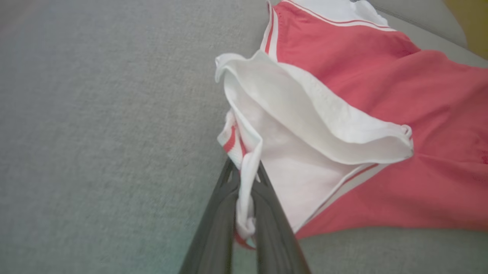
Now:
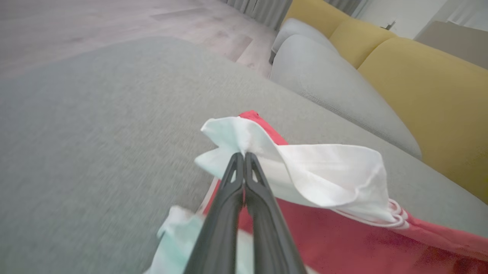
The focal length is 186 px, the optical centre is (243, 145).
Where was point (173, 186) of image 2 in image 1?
[199, 112]
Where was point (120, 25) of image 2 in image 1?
out of view
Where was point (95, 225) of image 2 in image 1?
[138, 160]
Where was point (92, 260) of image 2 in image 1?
[146, 189]
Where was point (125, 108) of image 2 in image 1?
[123, 41]
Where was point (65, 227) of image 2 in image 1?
[111, 166]
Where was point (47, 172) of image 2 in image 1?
[74, 121]
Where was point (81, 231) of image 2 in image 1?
[127, 167]
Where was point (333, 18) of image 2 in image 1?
out of view
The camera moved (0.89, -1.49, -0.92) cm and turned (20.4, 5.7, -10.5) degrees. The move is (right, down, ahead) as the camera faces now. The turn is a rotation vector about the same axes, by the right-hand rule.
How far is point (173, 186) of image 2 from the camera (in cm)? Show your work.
Same point in image 1: (199, 112)
Lens distortion: small
Corrected for the turn = (199, 112) rotated by (-20.4, -5.7, 10.5) degrees = (180, 169)
Disparity in y = 169 - 186 = -17 px
Pixels from centre = 169 - 145 = 24 px
Depth = (focal length × move down - pixels from centre × move ahead) / disparity = (186 × (-1.49) - 24 × (-0.92)) / (-17) = (-277.14 - (-22.08)) / (-17) = -255.06 / (-17) = 15.0 cm
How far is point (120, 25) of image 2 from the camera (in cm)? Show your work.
Same point in image 1: out of view, so can't triangulate
Estimated depth ≈ 106.9 cm
